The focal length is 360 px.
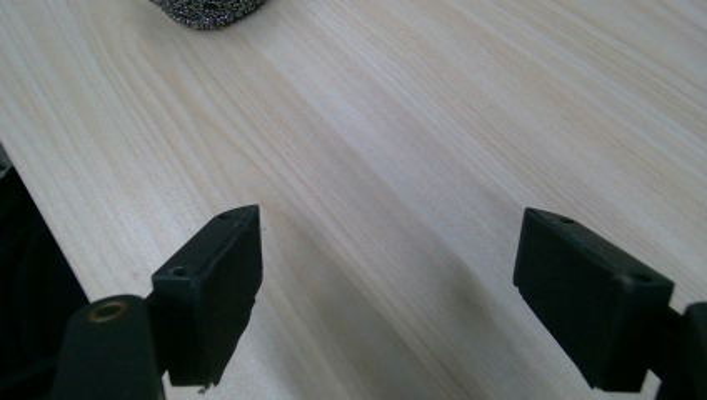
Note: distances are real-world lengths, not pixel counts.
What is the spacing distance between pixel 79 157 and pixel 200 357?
0.401 feet

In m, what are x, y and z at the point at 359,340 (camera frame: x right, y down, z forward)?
(0.002, 0.046, 0.119)

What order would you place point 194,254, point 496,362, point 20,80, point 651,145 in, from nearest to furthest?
point 194,254 → point 496,362 → point 651,145 → point 20,80

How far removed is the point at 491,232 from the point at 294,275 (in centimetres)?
7.1

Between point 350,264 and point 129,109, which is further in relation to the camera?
point 129,109

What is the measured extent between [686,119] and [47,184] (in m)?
0.247

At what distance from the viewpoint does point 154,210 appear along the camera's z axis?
0.449 ft

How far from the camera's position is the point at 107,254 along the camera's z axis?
131 mm

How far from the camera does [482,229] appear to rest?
0.420ft

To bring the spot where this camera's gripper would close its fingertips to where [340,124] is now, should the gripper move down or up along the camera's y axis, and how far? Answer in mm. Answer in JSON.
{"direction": "up", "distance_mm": 39}

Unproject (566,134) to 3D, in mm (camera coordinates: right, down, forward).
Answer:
(82, -26, 138)

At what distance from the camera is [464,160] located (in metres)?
0.137

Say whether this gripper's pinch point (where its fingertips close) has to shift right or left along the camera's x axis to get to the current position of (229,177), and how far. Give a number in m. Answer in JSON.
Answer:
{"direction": "left", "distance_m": 0.056}

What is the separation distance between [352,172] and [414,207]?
2.7cm

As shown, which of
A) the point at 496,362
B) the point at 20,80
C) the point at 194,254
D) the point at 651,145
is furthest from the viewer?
the point at 20,80

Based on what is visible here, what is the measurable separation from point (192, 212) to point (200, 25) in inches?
3.34

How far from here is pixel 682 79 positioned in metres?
0.142

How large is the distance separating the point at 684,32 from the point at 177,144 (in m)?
0.212

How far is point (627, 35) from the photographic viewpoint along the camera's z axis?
0.150 meters

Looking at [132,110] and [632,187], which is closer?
[632,187]

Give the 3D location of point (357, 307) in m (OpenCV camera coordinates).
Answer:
(0.002, 0.036, 0.122)

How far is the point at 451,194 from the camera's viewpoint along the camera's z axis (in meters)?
0.133

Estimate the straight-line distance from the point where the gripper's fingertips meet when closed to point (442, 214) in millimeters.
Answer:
30

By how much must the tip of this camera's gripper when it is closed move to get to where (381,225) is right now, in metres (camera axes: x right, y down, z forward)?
(0.001, 0.001, 0.018)

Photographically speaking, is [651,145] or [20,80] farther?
[20,80]

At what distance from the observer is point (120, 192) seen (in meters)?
0.138

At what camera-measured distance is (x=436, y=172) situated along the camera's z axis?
0.136 m
